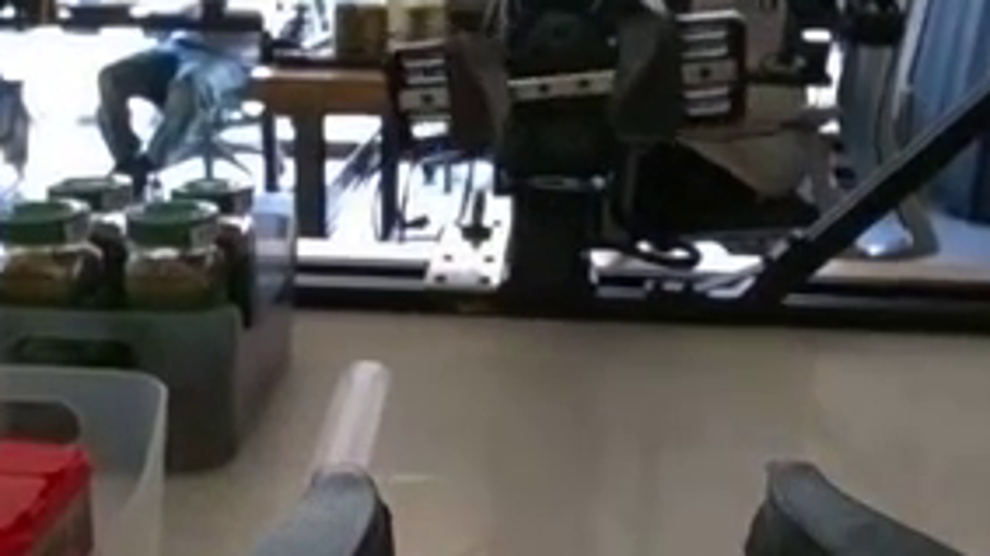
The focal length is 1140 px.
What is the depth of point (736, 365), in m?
0.69
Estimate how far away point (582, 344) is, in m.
0.72
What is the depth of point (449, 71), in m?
0.59
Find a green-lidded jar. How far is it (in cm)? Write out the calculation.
Position in the image: (176, 267)
Endpoints: (131, 255), (218, 255)
Apparent size = 218 - 131 = 87 px
Real size ≈ 4.2 cm
Distance from the camera = focal length * real size / apparent size = 1140 * 4.2 / 87 = 55.0 cm
